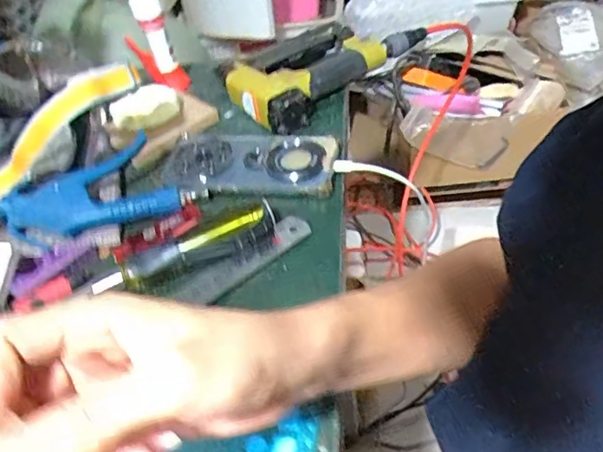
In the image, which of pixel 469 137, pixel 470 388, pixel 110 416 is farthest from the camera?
pixel 469 137

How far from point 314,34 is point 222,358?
20.50 inches

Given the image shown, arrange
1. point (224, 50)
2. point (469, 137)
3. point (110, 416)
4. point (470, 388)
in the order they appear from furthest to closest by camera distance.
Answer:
point (224, 50), point (469, 137), point (470, 388), point (110, 416)

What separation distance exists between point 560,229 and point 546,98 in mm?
1030

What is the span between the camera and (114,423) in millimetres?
176

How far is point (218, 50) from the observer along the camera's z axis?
4.325 ft

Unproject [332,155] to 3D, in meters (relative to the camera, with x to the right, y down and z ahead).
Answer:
(0.029, -0.067, 0.503)

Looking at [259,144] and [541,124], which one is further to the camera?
[541,124]

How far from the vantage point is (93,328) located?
20.7cm

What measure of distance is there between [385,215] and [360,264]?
11.70 inches

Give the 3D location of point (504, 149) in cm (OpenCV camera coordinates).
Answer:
(46.9, -17.7, 122.4)

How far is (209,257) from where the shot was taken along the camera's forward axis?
1.407 feet

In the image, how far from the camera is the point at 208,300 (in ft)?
1.344

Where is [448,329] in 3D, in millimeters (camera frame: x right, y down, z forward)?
(87, 62, 316)

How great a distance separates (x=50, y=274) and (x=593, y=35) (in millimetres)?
1306

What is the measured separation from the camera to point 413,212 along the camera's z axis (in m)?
1.409

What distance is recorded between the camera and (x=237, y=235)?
0.435 metres

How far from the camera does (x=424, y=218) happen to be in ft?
4.682

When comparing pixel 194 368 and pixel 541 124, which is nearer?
pixel 194 368

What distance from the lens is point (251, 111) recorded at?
56.9 cm

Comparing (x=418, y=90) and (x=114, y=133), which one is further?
(x=418, y=90)

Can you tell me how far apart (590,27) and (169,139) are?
115.7 cm

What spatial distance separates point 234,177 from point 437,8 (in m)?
0.972
